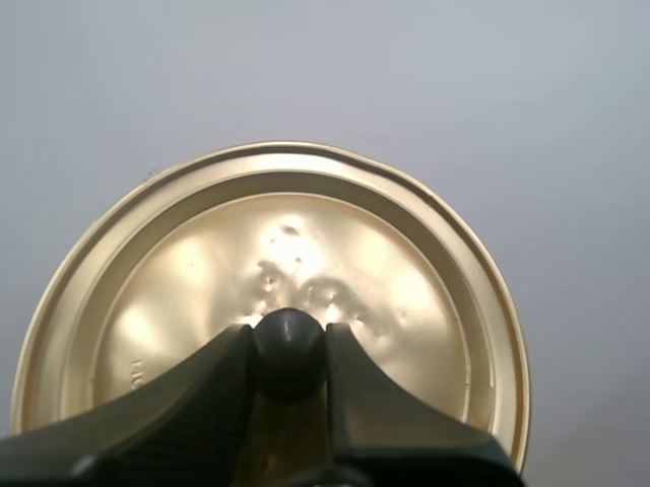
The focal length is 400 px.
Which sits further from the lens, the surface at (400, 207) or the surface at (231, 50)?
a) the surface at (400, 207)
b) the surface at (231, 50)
b)

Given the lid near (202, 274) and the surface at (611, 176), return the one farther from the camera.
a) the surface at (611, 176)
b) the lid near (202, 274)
a)

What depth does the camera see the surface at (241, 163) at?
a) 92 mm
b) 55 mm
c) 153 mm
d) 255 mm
c)

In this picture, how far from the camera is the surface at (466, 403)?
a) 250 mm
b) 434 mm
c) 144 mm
c)

